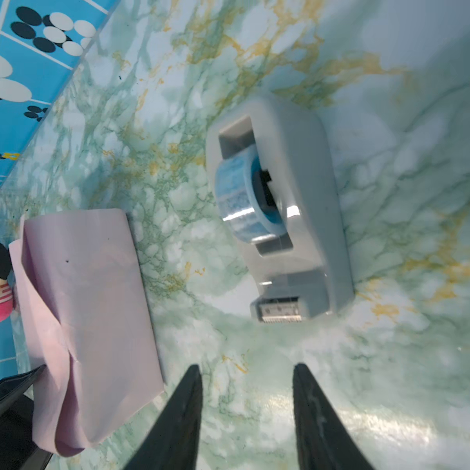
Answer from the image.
In the photo, does the paper located at (88, 284) need to be moved right or left to come in line with the stationary gripper? Answer: right
In the image, to move the paper located at (88, 284) to the grey tape dispenser, is the direction down or up? Answer: up
is the paper located at (88, 284) left or right of the grey tape dispenser in this picture? Answer: left
